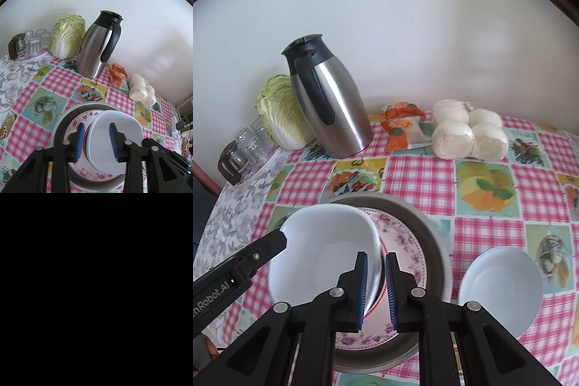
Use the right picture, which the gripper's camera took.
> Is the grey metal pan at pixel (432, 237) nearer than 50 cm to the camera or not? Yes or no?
Yes
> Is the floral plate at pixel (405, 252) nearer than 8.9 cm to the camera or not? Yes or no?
No
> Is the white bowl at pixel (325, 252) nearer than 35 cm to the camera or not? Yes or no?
Yes
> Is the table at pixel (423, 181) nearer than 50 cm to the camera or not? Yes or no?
Yes
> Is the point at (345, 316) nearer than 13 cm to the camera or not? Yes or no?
Yes
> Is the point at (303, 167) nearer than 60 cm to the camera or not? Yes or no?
Yes
